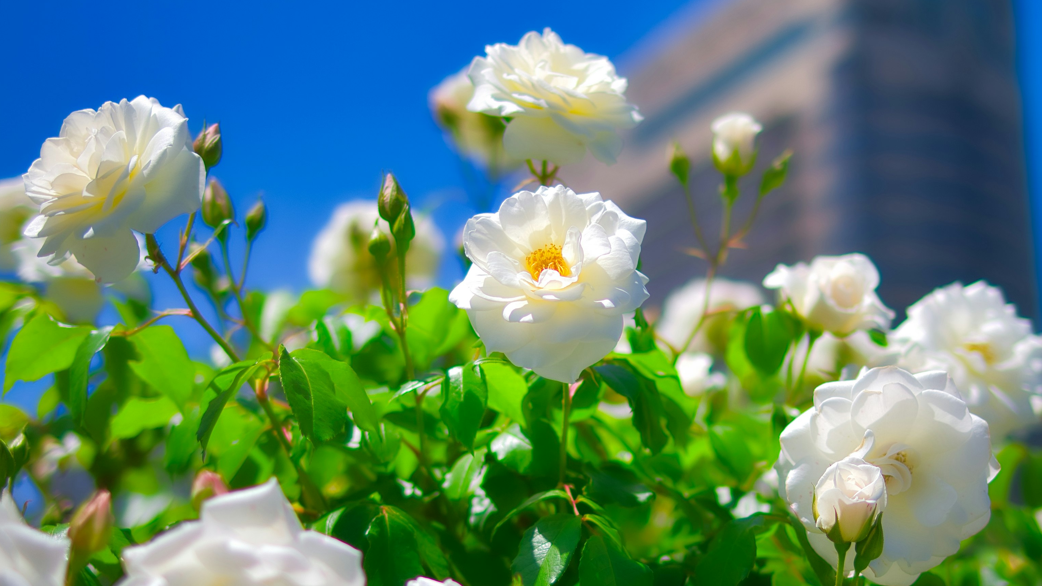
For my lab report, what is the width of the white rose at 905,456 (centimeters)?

7.8 cm

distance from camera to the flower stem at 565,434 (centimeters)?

Around 39.5 cm.

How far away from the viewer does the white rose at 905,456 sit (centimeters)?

Roughly 37.9 cm from the viewpoint.

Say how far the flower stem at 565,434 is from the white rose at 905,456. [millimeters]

The distance is about 129 mm.

